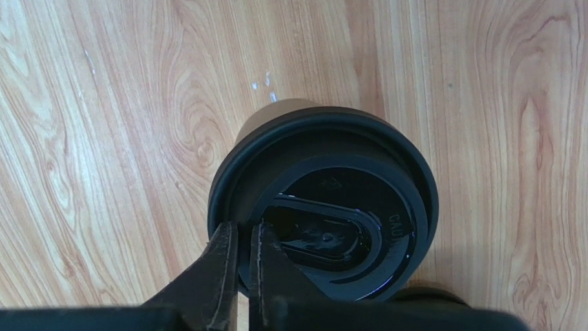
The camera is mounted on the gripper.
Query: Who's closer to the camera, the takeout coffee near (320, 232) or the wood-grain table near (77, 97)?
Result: takeout coffee
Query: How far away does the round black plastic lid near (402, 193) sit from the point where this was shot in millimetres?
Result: 149
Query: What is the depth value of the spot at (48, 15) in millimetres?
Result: 204
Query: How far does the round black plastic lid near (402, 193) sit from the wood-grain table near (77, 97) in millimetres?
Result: 179
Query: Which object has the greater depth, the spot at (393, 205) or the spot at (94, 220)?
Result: spot at (94, 220)
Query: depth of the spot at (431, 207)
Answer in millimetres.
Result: 162
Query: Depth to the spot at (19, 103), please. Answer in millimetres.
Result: 216
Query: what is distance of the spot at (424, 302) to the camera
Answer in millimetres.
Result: 268
